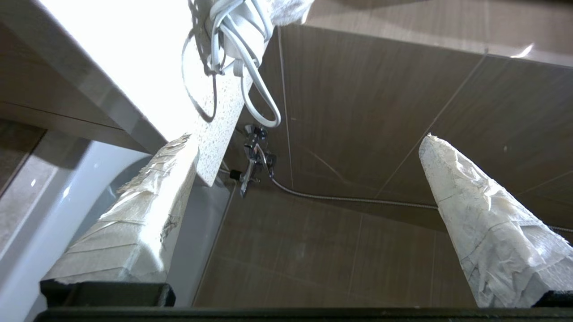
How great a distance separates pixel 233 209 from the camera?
3.844 ft

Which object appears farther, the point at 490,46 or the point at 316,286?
the point at 316,286

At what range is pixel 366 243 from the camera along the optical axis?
1.108 metres

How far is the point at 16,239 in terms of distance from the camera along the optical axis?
0.378 m

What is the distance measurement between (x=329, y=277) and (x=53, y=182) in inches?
35.75

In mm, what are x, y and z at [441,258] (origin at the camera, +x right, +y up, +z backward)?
(577, -367, -1077)

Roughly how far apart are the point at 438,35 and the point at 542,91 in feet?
0.580

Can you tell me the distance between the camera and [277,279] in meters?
1.066

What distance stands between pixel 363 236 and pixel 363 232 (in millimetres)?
15

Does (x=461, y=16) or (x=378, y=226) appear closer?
(x=461, y=16)

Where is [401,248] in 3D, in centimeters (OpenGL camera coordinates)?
(43.5, -33.3, -109.8)

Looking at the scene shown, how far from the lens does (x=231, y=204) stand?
1.180 meters

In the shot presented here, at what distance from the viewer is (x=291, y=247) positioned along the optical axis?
111.0 centimetres

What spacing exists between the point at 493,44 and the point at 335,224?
85.3 cm

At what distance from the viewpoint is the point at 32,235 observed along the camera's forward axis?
39.4 cm

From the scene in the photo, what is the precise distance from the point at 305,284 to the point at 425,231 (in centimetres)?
50.6

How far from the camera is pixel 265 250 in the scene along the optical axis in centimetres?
110.7

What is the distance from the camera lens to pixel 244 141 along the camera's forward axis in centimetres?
81.8

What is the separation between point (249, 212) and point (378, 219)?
1.682ft

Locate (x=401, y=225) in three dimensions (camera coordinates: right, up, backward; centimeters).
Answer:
(44.4, -25.3, -112.8)

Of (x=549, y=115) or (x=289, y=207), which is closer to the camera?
(x=549, y=115)
